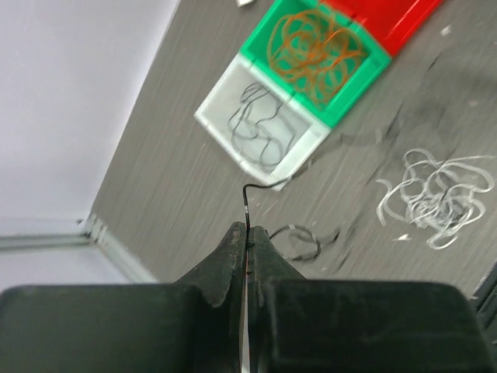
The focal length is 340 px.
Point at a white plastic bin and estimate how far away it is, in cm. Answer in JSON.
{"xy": [261, 124], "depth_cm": 56.1}
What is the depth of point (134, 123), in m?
0.737
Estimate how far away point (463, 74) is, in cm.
42.6
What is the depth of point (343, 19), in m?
0.431
